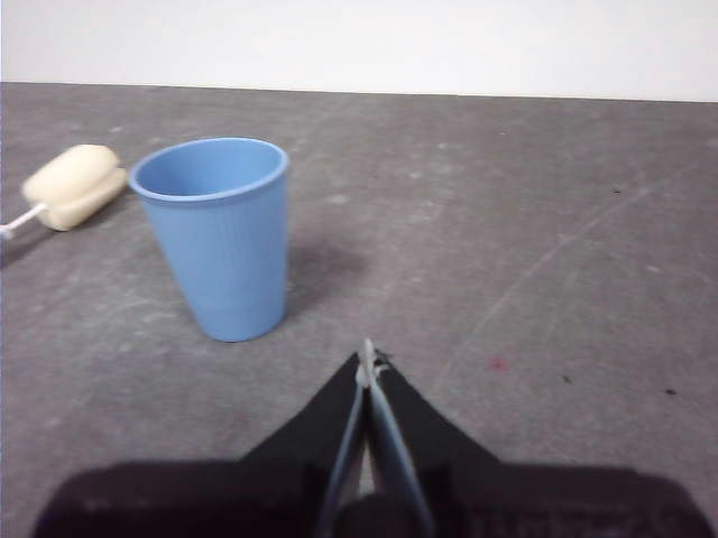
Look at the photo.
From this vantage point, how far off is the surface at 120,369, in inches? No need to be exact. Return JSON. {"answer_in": 12}
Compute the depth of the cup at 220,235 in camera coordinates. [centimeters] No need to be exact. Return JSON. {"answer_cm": 26}
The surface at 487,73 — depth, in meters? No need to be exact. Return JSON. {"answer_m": 0.69}
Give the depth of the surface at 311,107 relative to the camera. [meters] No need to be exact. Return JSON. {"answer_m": 0.70}
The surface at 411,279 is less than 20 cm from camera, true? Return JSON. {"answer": false}
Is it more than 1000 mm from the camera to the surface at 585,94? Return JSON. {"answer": false}
